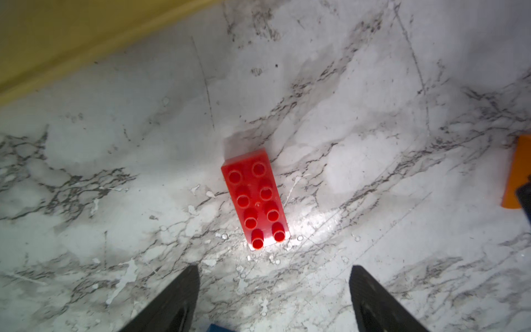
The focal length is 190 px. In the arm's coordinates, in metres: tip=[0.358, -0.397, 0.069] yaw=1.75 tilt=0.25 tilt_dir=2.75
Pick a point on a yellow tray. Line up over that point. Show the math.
Yellow tray: at (56, 35)
Going straight down, the gripper lands at: (264, 235)
Gap right in the picture ≈ -0.111 m
Gap up in the picture ≈ 0.113 m
Picture right, in the arm's axes = (cos(yaw), sin(yaw)) = (cos(1.75), sin(1.75)) = (-0.178, 0.984)
Picture up, in the arm's axes = (-sin(yaw), cos(yaw)) = (-0.984, -0.178)
Move = gap right × picture right + gap up × picture up = -0.111 × (-0.178, 0.984) + 0.113 × (-0.984, -0.178) = (-0.091, -0.129) m
Target = tip + move = (0.358, -0.397) + (-0.091, -0.129) = (0.267, -0.526) m
Length of the move = √((-0.091)² + (-0.129)²) = 0.158 m
Lined up before moving (within 0.02 m)? 0.158 ≥ 0.02, so no
